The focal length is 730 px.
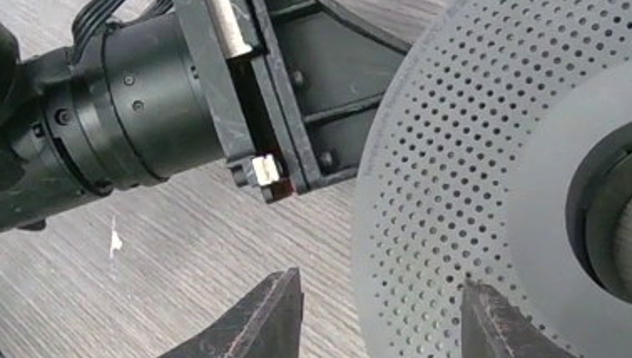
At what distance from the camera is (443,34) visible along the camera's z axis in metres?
0.244

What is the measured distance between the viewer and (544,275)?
0.666 ft

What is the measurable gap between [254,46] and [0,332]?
30.0cm

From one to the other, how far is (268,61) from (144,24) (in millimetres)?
47

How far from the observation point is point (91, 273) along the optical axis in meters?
0.417

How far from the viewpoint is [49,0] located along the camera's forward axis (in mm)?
504

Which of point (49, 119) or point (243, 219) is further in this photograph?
point (243, 219)

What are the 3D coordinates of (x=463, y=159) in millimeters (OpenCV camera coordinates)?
(47, -6, 228)

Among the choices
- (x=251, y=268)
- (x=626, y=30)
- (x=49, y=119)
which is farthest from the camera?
(x=251, y=268)

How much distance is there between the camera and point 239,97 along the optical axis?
24.3 cm

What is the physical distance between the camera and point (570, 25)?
217 mm

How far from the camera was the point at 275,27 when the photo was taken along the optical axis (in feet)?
0.842

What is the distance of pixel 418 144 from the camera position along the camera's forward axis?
9.36 inches

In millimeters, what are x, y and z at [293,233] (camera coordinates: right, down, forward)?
(-10, 26, 341)

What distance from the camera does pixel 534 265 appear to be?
20.6 cm

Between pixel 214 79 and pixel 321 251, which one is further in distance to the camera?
pixel 321 251

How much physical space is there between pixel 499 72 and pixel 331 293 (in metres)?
0.136

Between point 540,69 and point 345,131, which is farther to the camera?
point 345,131

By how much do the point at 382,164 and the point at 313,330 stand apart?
0.359ft

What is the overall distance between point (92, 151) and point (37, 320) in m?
0.215

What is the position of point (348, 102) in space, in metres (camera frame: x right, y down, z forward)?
(0.012, -0.027, 0.257)

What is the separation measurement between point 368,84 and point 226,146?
56 mm

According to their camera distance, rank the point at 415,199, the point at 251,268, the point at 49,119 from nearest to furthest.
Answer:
the point at 415,199, the point at 49,119, the point at 251,268
